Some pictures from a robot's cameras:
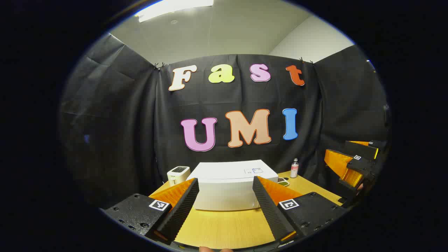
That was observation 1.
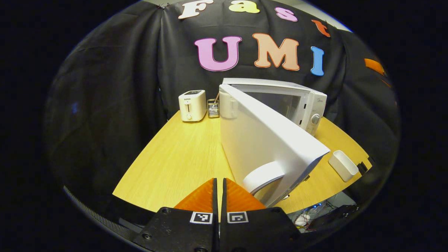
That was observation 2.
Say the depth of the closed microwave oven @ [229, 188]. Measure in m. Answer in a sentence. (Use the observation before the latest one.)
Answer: The distance from the camera to the closed microwave oven @ [229, 188] is 0.39 meters.
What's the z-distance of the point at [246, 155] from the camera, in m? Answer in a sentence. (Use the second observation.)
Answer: The point at [246, 155] has a depth from the camera of 0.19 meters.
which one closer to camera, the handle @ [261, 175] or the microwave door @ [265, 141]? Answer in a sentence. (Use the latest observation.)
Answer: Of the handle @ [261, 175] and the microwave door @ [265, 141], the one in front from the camera's view is the handle.
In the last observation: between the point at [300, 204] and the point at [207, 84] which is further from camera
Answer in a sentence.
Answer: Of the point at [300, 204] and the point at [207, 84], the one sitting further away is the point at [207, 84].
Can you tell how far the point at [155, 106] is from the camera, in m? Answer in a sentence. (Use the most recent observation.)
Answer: The distance from the camera to the point at [155, 106] is 0.72 meters.
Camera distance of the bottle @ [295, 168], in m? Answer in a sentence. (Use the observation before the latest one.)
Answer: The distance between the lens and the bottle @ [295, 168] is 0.67 meters.
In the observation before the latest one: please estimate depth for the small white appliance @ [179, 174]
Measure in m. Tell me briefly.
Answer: The depth of the small white appliance @ [179, 174] is 0.63 meters.
